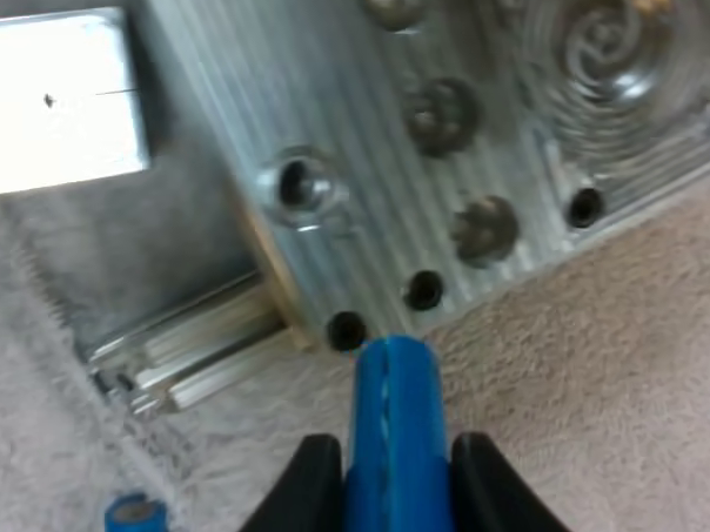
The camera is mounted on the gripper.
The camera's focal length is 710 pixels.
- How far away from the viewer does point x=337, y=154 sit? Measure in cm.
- about 16.6 cm
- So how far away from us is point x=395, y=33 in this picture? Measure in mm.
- about 162 mm
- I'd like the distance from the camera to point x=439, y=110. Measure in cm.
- about 16.9 cm
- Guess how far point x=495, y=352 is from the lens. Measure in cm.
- about 25.3 cm
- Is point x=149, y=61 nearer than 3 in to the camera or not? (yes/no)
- no
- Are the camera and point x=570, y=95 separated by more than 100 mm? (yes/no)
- yes
